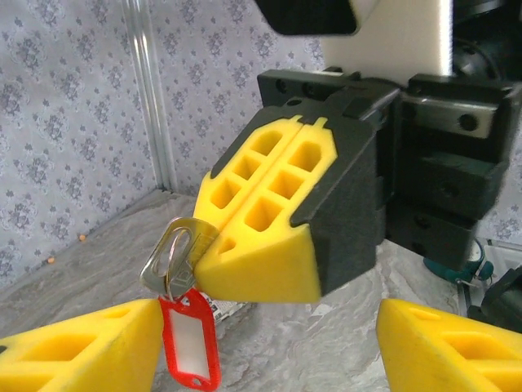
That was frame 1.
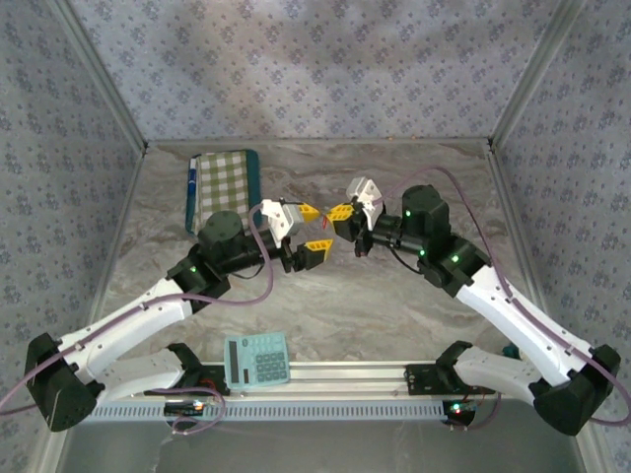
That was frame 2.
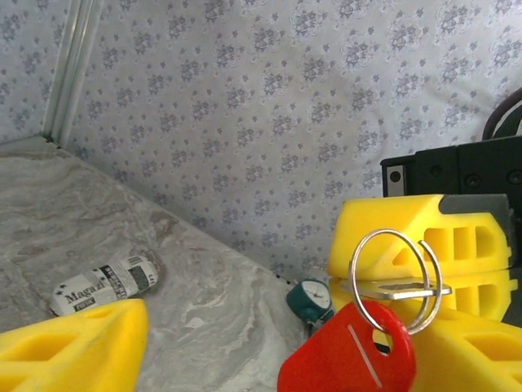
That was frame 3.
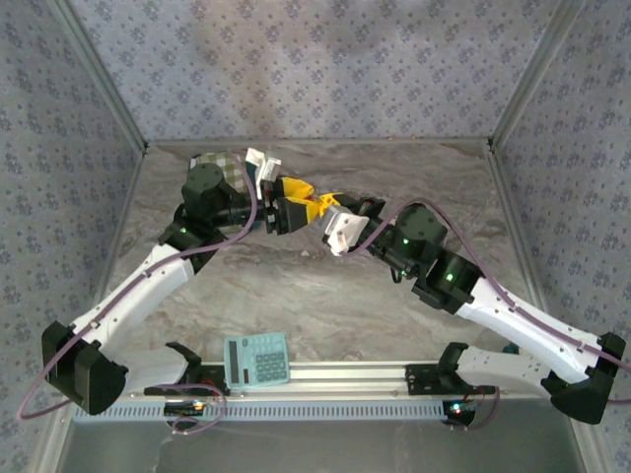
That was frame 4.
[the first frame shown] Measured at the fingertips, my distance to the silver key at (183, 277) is 1.1 inches.
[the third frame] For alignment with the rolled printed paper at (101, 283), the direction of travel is left.
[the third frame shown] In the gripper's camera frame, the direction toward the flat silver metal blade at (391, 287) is up.
